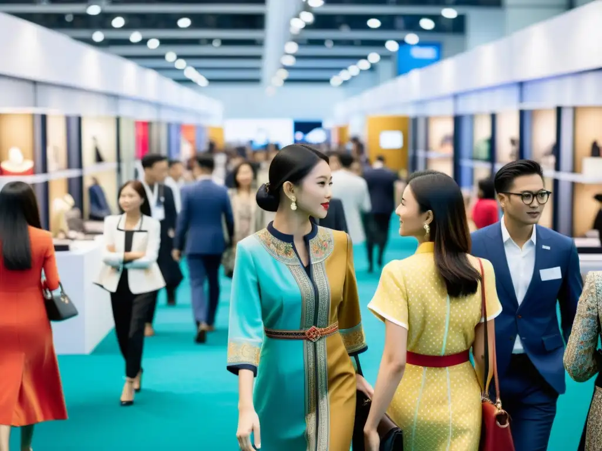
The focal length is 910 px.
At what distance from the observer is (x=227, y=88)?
4825 cm

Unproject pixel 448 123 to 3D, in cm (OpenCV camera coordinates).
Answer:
(260, -180, 1608)

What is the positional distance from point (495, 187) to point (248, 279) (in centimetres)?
124

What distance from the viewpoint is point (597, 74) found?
8922 mm

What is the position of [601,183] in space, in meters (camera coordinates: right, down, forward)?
(2.68, -0.38, 8.16)

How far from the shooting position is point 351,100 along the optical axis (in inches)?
1356

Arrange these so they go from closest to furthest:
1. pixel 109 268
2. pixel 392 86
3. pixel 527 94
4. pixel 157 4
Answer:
pixel 109 268 < pixel 527 94 < pixel 157 4 < pixel 392 86

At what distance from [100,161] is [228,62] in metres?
24.2

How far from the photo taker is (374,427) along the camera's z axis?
2.77 meters

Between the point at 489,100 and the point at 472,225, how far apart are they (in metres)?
4.48

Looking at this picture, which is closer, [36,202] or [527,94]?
[36,202]

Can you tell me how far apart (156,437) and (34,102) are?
6.23 m

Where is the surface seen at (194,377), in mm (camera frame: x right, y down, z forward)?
(-809, 1156, 6930)

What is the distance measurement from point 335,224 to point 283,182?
4459 mm

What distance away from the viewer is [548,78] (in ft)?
34.9

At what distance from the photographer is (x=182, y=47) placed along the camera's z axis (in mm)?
29516

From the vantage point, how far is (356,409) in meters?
3.00

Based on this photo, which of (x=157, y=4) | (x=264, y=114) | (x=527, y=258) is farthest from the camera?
(x=264, y=114)

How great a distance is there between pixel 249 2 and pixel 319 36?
4.62 metres

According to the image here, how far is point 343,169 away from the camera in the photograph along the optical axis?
37.3 feet

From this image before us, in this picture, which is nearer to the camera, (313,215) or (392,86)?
(313,215)

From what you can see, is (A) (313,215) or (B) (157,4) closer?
(A) (313,215)

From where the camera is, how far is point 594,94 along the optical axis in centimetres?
902
